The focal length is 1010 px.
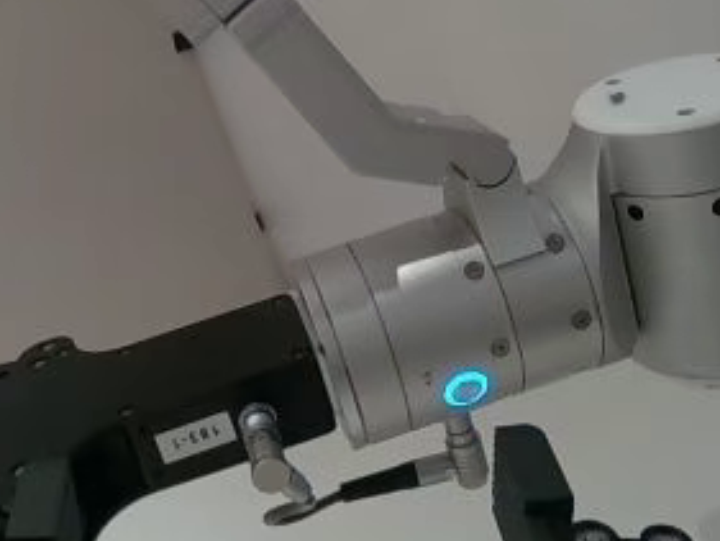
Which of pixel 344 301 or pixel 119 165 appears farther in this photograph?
pixel 119 165

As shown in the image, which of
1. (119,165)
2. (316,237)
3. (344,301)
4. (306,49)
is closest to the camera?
(306,49)

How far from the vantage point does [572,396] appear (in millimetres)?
579

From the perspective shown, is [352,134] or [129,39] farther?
[129,39]

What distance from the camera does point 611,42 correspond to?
2.426 feet

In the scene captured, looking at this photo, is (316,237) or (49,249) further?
(316,237)

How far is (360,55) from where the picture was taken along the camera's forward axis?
2.608ft

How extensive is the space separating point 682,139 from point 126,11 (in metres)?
0.595

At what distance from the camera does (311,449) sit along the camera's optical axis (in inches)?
24.14

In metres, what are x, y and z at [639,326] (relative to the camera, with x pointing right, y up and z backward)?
(0.076, -0.015, -0.291)

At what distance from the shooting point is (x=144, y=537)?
0.577 metres

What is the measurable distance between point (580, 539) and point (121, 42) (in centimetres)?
66.4

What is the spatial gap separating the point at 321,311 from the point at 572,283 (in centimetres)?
6.7

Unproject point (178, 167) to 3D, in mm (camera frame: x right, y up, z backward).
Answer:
(-145, 82, -794)

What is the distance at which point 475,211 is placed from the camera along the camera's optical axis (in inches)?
10.88

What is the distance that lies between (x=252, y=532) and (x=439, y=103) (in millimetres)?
381

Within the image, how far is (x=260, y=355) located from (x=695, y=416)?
0.306m

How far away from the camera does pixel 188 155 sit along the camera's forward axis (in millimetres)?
808

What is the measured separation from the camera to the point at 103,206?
2.312 feet

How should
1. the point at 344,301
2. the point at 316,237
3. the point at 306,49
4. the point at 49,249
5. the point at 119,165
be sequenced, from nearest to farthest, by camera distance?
the point at 306,49 < the point at 344,301 < the point at 49,249 < the point at 119,165 < the point at 316,237

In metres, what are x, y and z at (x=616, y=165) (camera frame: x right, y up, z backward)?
(0.067, 0.028, -0.273)

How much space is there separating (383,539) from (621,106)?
286mm

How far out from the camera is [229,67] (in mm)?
831
